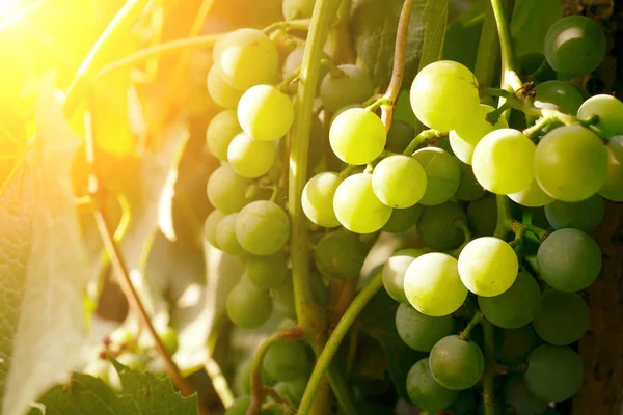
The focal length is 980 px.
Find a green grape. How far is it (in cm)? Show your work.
Location: (570, 163)
Endpoints: (568, 200), (574, 125)
Apparent size = √((574 - 568)² + (200 - 125)²) = 75 px
Actual size ≈ 1.7 cm
Distance from the camera = focal length · actual size / apparent size = 980 · 1.7 / 75 = 22.2 cm
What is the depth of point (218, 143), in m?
0.305
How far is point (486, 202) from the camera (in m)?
0.277
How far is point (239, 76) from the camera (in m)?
0.287
